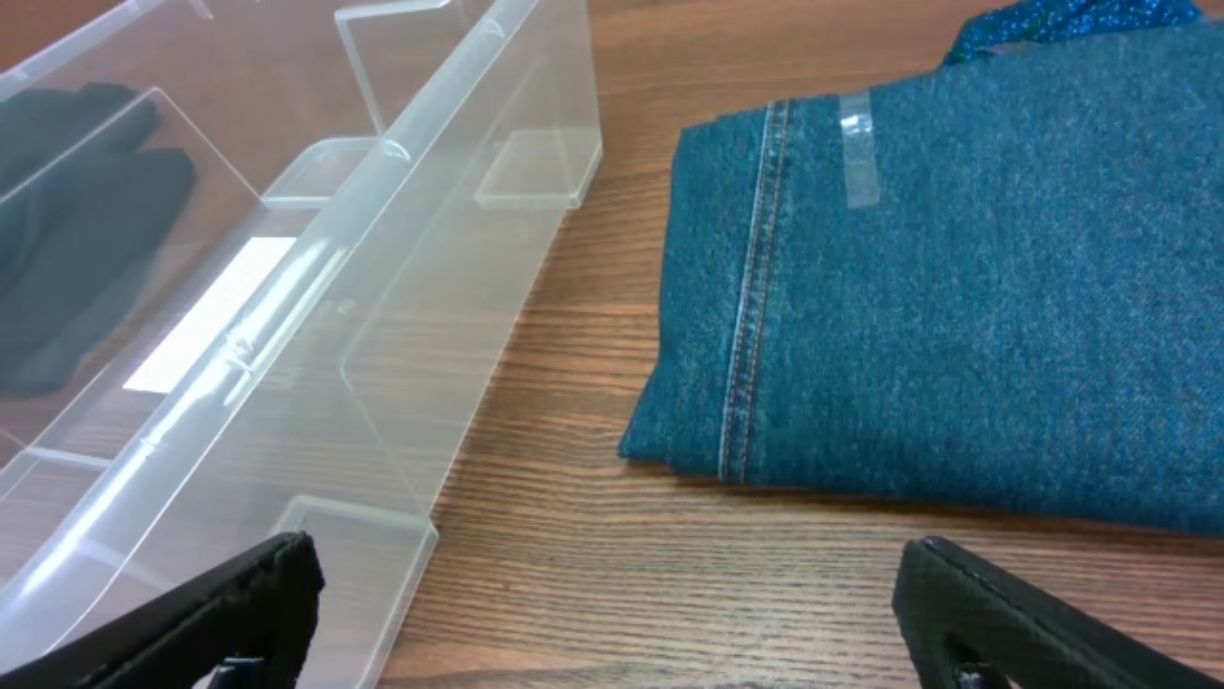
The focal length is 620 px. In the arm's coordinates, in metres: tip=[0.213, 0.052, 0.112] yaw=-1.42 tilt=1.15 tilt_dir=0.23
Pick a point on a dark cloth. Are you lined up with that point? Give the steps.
Dark cloth: at (945, 343)
Spot straight below the gripper: below the image
Offset right in the image ≈ 0.100 m
Offset up in the image ≈ 0.098 m
Image right, in the arm's axes = (cos(yaw), sin(yaw)) = (cos(-1.42), sin(-1.42)) = (0.150, -0.989)
Image up, in the arm's axes = (-sin(yaw), cos(yaw)) = (0.989, 0.150)
Move = offset right × image right + offset up × image up = 0.100 × (0.150, -0.989) + 0.098 × (0.989, 0.150) = (0.112, -0.084) m
Goal = tip + move = (0.213, 0.052) + (0.112, -0.084) = (0.325, -0.032) m
Distance to move = √(0.112² + (-0.084)²) = 0.140 m
Lined up (within 0.02 m)? 0.140 ≥ 0.02, so no
